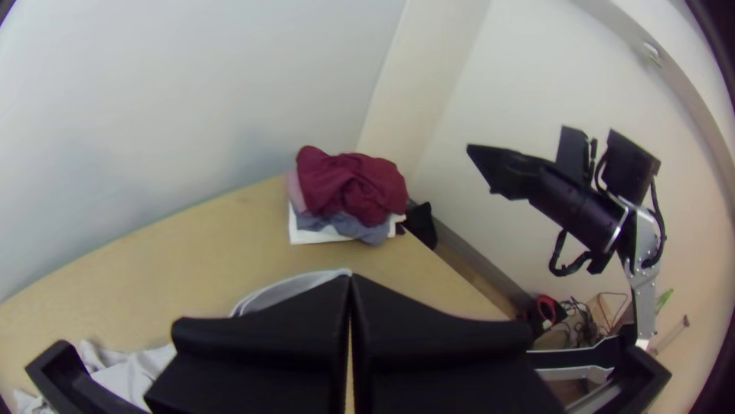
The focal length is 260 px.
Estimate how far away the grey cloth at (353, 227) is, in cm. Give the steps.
Real size ≈ 20.8 cm
Edge pixels: (296, 222), (388, 231)
Size in pixels = √((388 − 296)² + (231 − 222)²) = 92 px
Distance from the camera = focal length × real size / size in pixels = 260 × 20.8 / 92 = 58.8 cm
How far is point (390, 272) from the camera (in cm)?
58.7
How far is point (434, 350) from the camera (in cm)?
3.9
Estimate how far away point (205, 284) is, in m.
0.435
